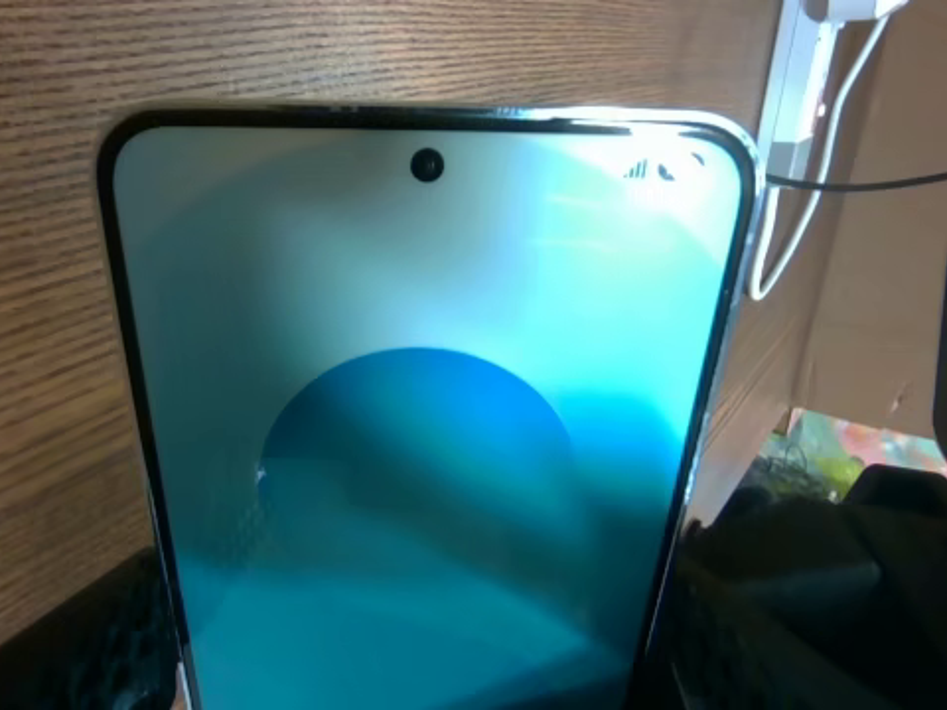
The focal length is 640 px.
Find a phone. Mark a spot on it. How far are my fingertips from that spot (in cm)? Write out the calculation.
Where the fingertips would meet: pixel (408, 583), depth: about 9.5 cm
Phone: pixel (427, 284), depth: about 6.9 cm
Forward = object depth - fingertip depth = 6.9 - 9.5 = -2.6 cm
Right of the fingertips: about 0.2 cm
Down from the fingertips: about -4.1 cm
Straight-line distance = sqrt(forward^2 + right^2 + down^2) = sqrt((-2.6)^2 + 0.2^2 + (-4.1)^2) = 4.9 cm
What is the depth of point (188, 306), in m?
0.071
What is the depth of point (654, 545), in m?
0.081
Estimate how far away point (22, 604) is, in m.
0.129
